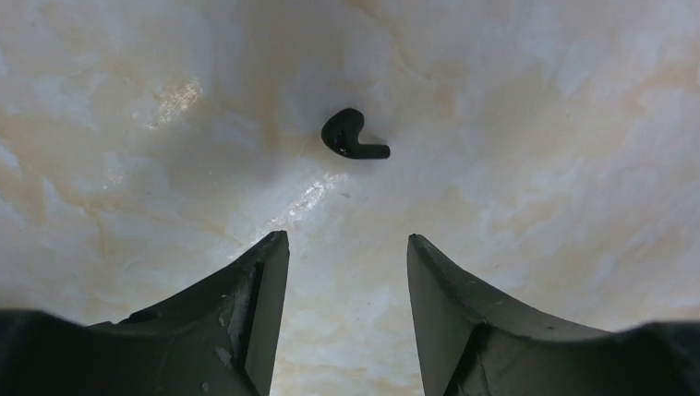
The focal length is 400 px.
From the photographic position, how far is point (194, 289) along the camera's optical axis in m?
0.091

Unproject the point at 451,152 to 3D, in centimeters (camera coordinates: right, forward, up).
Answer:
(4.5, 17.9, 2.0)

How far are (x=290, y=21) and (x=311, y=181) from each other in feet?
0.211

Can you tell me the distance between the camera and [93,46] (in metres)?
0.131

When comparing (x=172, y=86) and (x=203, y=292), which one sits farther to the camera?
(x=172, y=86)

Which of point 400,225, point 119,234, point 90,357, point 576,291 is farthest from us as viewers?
point 576,291

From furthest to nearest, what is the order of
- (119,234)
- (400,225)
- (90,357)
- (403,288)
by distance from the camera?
1. (403,288)
2. (400,225)
3. (119,234)
4. (90,357)

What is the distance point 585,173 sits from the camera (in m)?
0.201

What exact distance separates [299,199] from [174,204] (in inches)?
2.05

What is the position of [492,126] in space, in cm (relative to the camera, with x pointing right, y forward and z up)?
(6.3, 17.7, 3.2)

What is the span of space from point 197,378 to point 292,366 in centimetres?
17.6

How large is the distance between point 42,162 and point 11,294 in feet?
0.222

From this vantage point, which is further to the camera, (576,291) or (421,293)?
(576,291)

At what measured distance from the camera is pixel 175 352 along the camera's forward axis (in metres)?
0.053

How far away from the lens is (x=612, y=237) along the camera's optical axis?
228 millimetres

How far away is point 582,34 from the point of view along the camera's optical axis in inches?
6.50

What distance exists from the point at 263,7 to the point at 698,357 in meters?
0.143

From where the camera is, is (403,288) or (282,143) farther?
(403,288)

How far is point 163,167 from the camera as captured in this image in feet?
0.511

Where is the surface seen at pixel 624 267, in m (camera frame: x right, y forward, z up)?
(0.165, 0.241, -0.042)

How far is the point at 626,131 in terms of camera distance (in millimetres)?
194

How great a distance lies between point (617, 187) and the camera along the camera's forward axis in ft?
0.688

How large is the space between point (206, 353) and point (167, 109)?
4.30 inches
